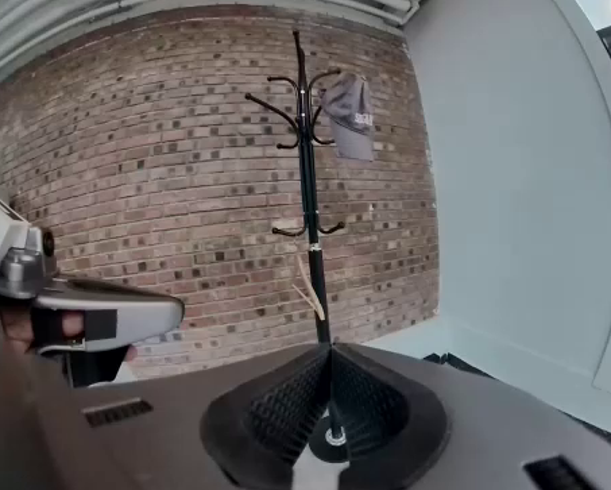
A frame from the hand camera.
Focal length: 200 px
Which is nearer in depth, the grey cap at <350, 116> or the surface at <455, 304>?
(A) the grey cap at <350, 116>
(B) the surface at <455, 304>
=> A
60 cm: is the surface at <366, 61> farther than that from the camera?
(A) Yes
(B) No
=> A
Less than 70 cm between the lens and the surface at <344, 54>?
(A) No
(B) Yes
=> A
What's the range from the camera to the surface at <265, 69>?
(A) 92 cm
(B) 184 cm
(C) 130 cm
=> A
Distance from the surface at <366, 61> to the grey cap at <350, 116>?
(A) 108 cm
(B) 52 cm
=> A
